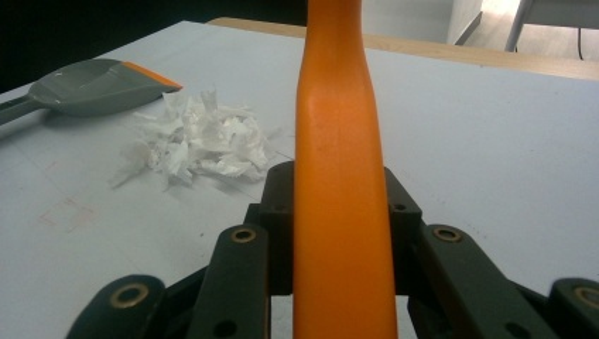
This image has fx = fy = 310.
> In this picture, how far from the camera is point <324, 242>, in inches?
Around 2.7 inches
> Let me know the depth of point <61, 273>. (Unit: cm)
Around 21.6 centimetres
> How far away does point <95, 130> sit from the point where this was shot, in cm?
Around 36.2 centimetres
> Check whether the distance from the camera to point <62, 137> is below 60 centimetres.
Yes
